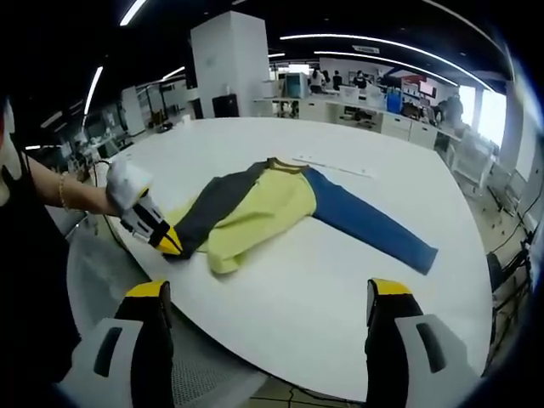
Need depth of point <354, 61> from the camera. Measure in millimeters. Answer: From the look of it, point <354, 61> is 4172 mm from the camera.
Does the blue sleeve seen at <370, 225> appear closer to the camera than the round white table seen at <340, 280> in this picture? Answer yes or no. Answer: No.
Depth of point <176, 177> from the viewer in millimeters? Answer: Point <176, 177> lies at roughly 618 mm from the camera.
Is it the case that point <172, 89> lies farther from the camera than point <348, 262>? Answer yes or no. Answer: Yes.
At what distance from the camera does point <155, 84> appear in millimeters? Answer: Point <155, 84> sits 4251 mm from the camera.
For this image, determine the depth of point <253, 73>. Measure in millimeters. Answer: In this image, the depth of point <253, 73> is roughly 2569 mm.
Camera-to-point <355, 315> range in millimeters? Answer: The camera sees point <355, 315> at a depth of 214 mm.
